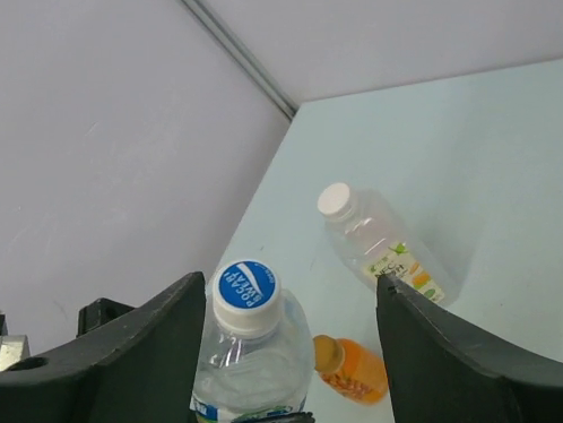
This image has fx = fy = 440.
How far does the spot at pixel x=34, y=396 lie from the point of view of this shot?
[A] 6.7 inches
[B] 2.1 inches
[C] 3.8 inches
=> [B]
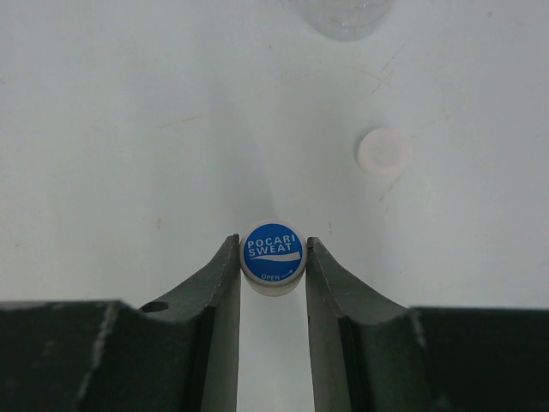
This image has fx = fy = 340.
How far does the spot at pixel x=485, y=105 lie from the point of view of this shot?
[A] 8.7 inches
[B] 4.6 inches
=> [A]
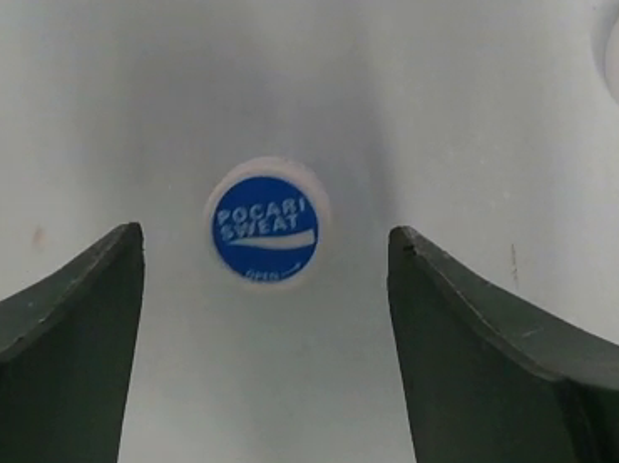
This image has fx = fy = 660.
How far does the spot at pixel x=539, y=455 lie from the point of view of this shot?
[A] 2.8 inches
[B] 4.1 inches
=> [A]
